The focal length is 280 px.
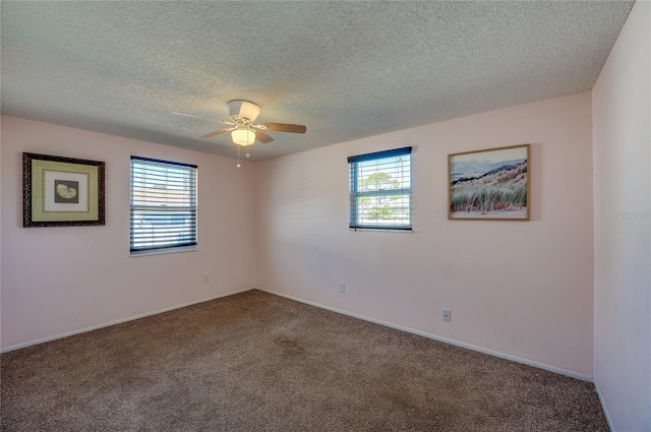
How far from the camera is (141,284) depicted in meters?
3.70

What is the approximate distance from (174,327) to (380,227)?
2718mm

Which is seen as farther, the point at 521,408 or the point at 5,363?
the point at 5,363

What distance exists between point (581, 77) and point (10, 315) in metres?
5.33

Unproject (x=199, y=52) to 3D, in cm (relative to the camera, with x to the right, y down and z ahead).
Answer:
(-75, -98, 170)

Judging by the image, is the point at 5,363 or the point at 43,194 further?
the point at 43,194

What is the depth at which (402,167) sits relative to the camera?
332cm

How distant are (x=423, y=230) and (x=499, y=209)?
29.7 inches

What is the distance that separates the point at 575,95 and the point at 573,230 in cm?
109

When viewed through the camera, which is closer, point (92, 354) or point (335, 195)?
point (92, 354)

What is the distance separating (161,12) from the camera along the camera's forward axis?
1.36 meters

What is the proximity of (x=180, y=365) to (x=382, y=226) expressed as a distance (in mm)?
2502

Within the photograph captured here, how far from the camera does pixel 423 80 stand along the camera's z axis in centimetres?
209

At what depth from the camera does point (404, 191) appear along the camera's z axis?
10.8ft

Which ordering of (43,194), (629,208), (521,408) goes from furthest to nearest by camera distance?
(43,194)
(521,408)
(629,208)

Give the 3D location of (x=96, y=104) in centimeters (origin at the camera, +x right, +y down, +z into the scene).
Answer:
(-201, -98, 249)

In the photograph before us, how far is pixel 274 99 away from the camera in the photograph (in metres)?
2.35

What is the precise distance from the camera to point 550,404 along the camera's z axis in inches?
77.9

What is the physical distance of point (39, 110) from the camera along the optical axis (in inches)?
103

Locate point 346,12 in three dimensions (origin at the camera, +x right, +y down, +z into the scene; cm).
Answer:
(10, -98, 138)

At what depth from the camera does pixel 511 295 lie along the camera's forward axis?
2578 millimetres

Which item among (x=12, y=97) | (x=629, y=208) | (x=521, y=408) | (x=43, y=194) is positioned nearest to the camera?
(x=629, y=208)

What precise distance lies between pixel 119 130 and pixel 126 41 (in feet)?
6.82
